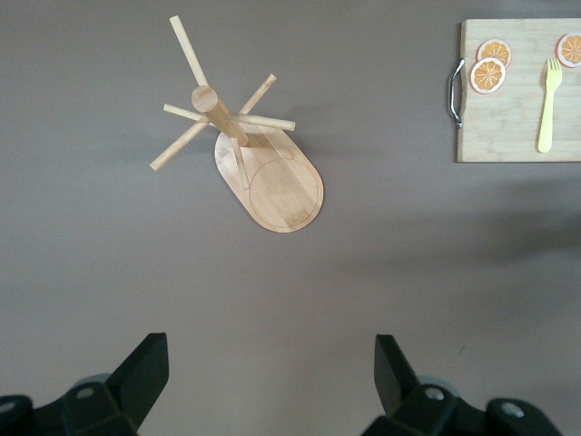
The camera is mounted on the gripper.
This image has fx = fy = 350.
the surface at 477,327 z-depth ... 657 mm
distant one of the surface at 456,69, the surface at 151,370 ... The surface at 456,69
closer to camera (the surface at 384,356 vs the surface at 254,81) ... The surface at 384,356
camera range to the surface at 119,353 ... 643 mm
the surface at 261,417 z-depth ... 663 mm
direct distance the surface at 254,81–the surface at 119,353 ... 548 mm
estimated 3D distance, the surface at 456,69 to the surface at 261,417 ... 724 mm
